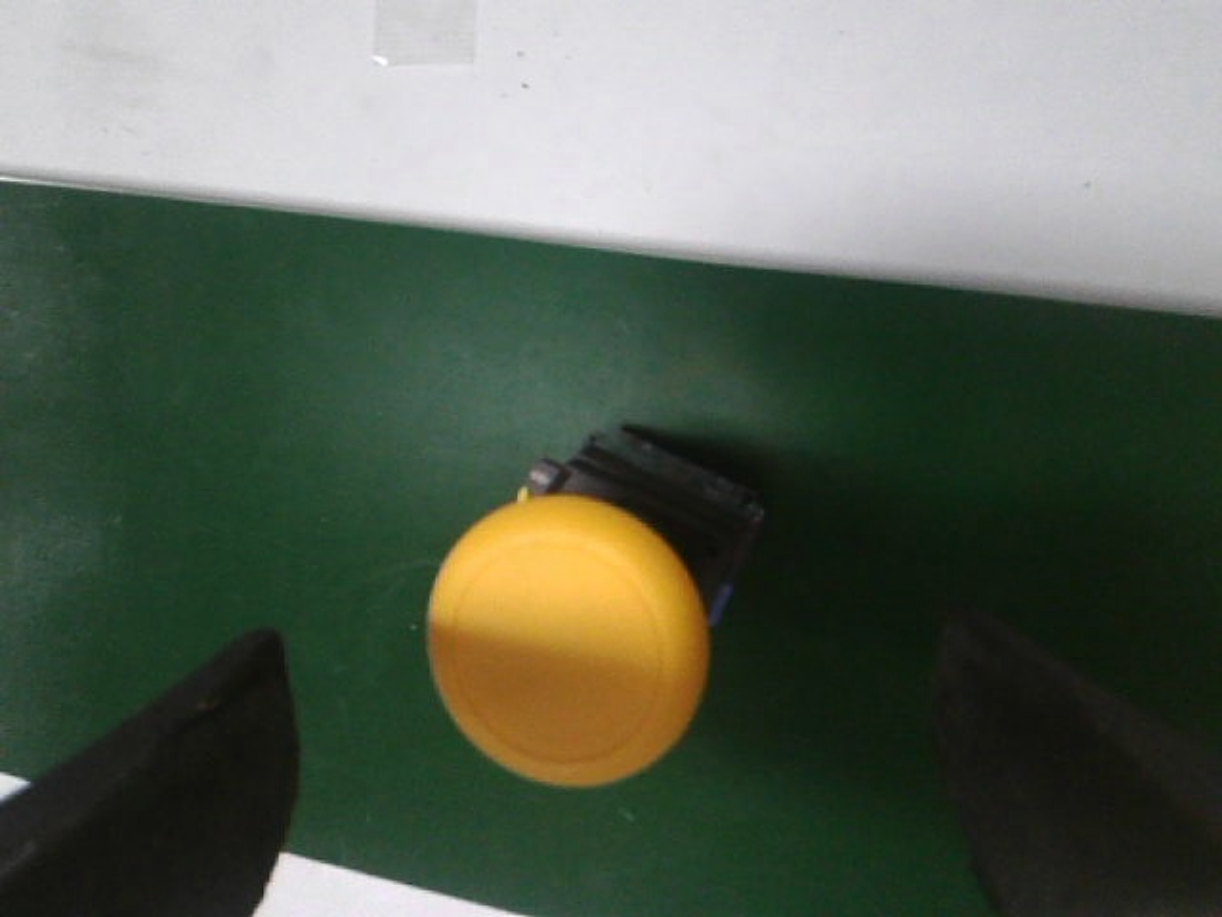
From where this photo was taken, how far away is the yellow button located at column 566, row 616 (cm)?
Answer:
That's 12.5 cm.
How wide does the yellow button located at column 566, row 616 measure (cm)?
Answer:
Maybe 3.8 cm.
